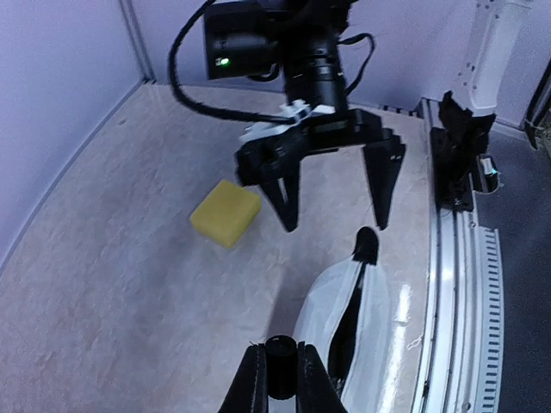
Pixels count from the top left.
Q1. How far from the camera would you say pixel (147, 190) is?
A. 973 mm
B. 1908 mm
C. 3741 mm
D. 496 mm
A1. D. 496 mm

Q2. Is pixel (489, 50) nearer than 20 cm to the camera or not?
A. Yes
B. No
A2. B. No

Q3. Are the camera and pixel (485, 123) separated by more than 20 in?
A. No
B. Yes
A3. A. No

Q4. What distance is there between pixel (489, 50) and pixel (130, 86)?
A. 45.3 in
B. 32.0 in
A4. B. 32.0 in

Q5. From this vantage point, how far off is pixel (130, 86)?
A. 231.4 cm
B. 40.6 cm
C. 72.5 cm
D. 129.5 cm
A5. C. 72.5 cm

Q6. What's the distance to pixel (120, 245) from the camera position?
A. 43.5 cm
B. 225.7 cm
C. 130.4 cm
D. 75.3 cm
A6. A. 43.5 cm

